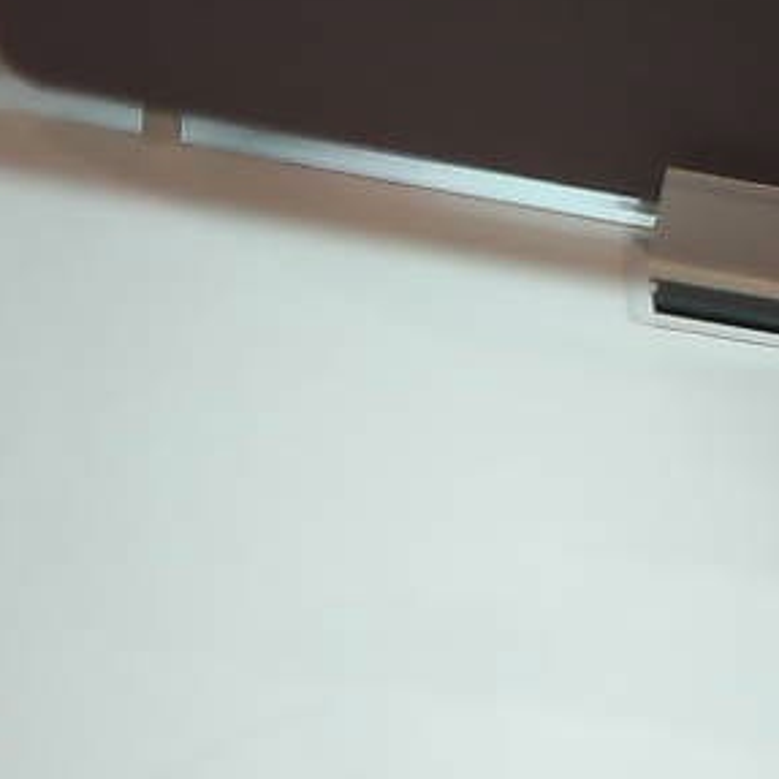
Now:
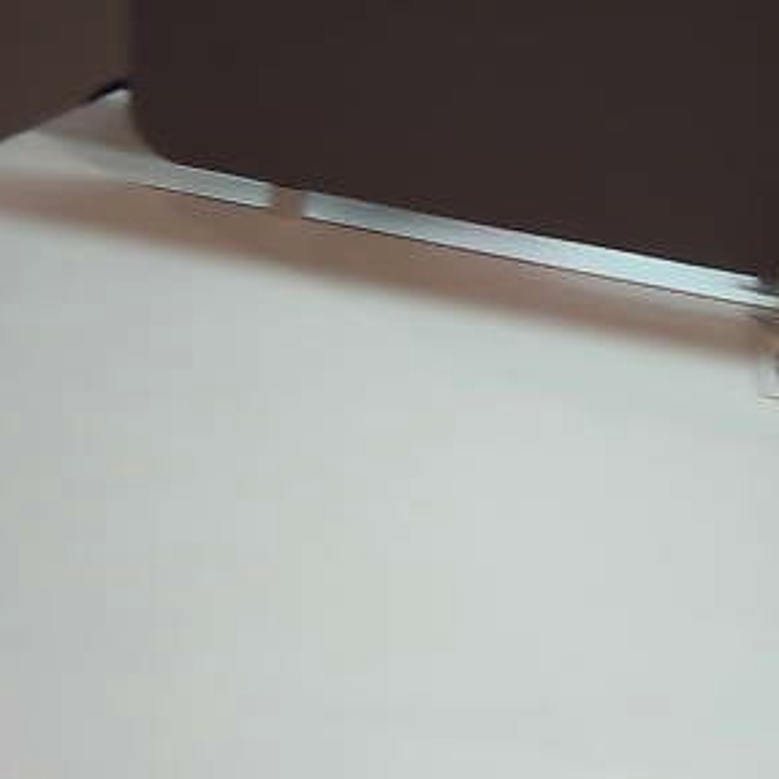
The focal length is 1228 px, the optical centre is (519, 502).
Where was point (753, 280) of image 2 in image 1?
[629, 200]
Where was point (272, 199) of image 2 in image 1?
[144, 125]
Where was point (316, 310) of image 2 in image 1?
[190, 245]
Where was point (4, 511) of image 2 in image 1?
out of view
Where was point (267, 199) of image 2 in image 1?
[139, 125]
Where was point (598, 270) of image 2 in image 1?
[476, 191]
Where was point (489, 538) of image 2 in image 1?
[352, 478]
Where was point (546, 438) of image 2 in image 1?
[415, 373]
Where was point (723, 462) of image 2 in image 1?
[586, 392]
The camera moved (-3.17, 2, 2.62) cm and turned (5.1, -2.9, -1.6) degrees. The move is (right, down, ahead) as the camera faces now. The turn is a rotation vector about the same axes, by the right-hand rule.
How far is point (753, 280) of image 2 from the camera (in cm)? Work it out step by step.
Match in image 1: (629, 200)
Lens distortion: small
Without the rotation = (629, 200) rotated by (-5.1, 2.9, 1.6) degrees = (696, 316)
Disparity in x = 696 - 753 = -57 px
Pixels from centre = 696 - 519 = 177 px
Depth = (focal length × move right - pixels from centre × move ahead) / disparity = (1228 × (-3.17) - 177 × 2.62) / (-57) = (-3892.76 - 463.74) / (-57) = -4356.5 / (-57) = 76.4 cm
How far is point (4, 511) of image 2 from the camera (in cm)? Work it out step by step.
Match in image 1: out of view, so can't triangulate
Depth by eye ≈ 44.2 cm
